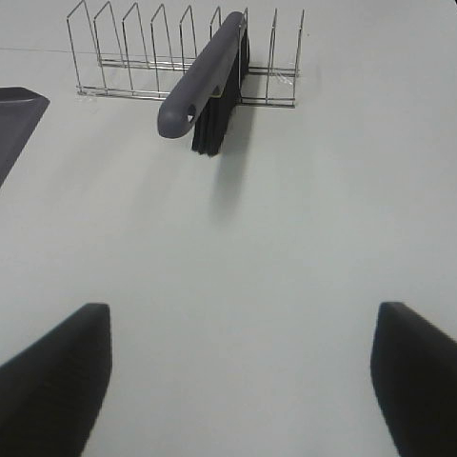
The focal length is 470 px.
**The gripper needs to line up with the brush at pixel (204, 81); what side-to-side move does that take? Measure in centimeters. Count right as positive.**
-2.9

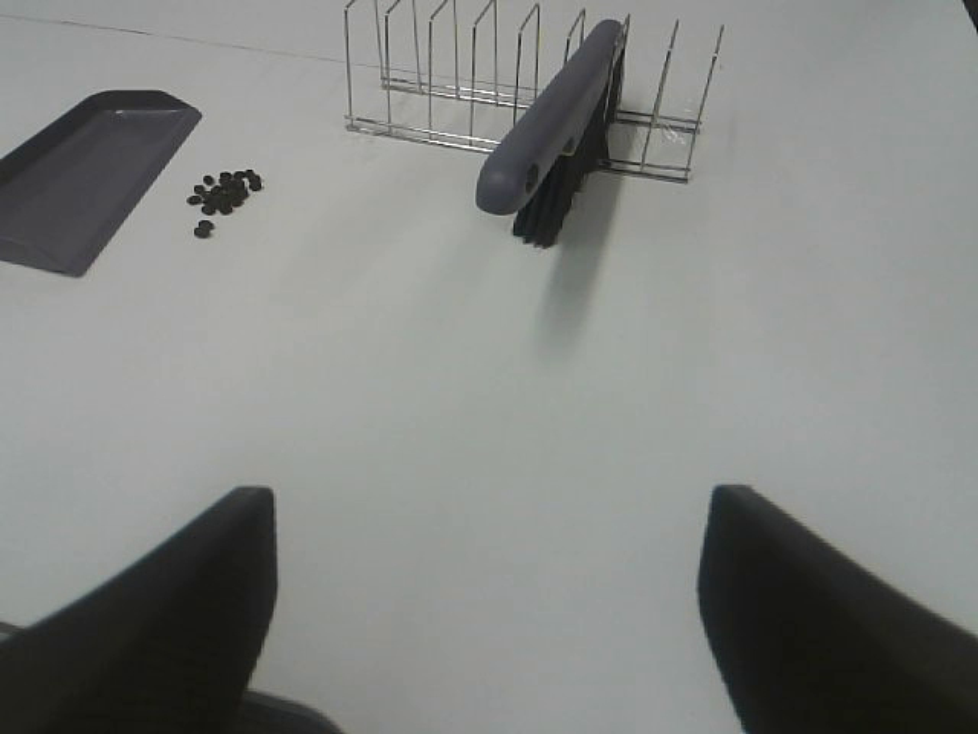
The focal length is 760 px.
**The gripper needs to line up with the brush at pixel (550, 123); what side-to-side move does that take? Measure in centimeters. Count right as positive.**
4.4

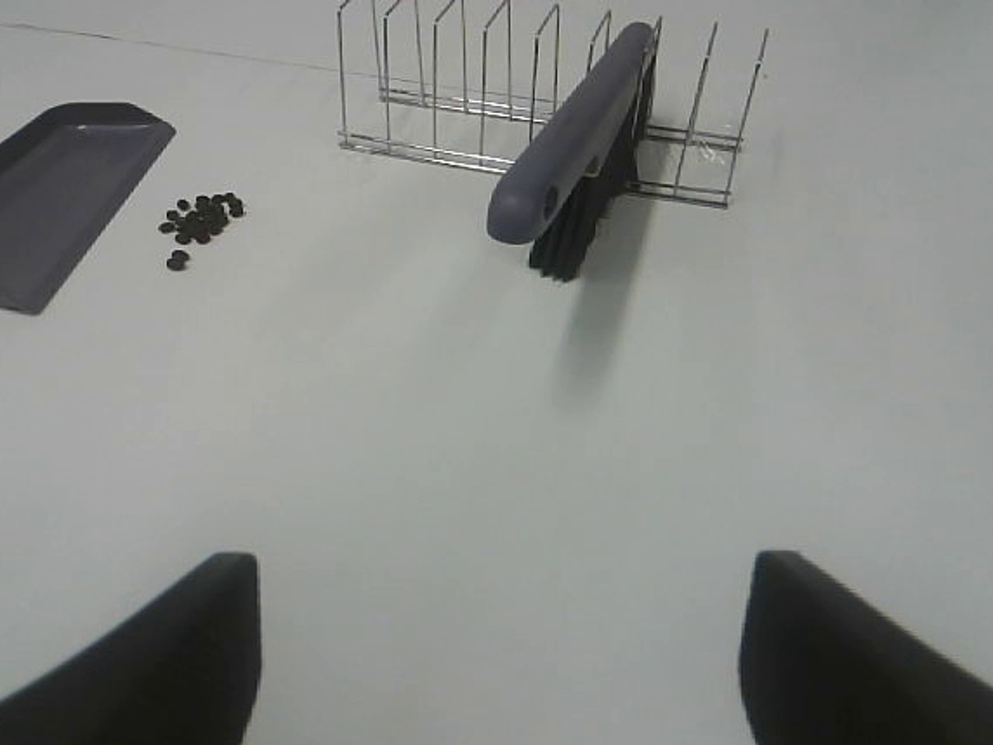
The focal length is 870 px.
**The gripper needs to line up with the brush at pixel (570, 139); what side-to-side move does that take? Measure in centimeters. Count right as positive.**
4.3

